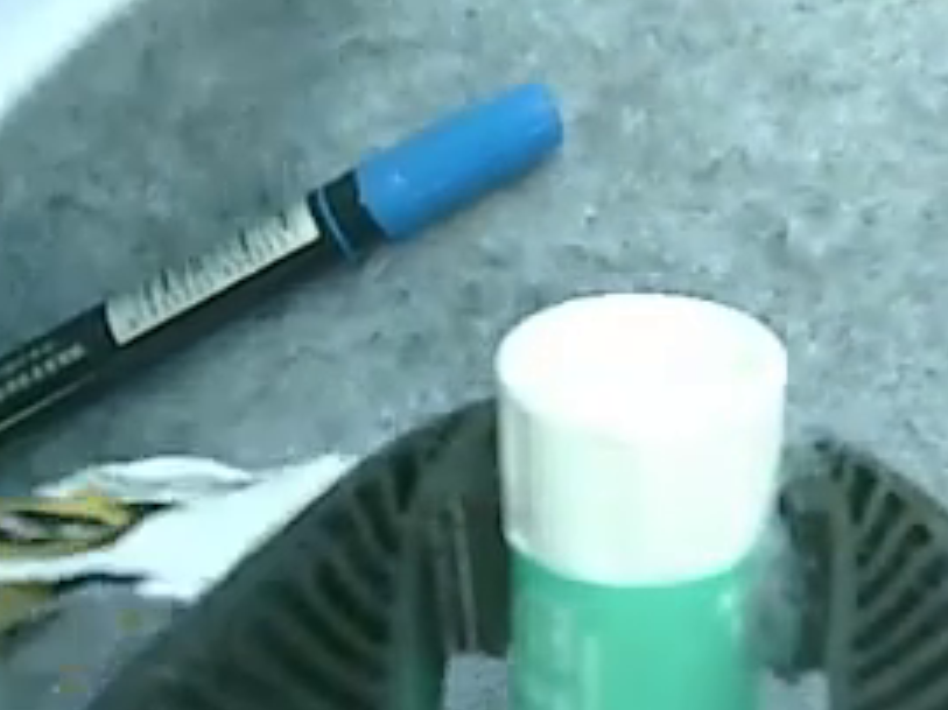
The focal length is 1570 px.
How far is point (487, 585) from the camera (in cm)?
11.8
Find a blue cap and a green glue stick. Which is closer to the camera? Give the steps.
Blue cap: pixel (484, 145), depth ≈ 19.9 cm
Green glue stick: pixel (641, 403), depth ≈ 11.0 cm
Comparison: 11.0 < 19.9
Closer: green glue stick
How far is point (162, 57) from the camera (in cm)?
20.7
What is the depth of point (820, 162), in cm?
20.9
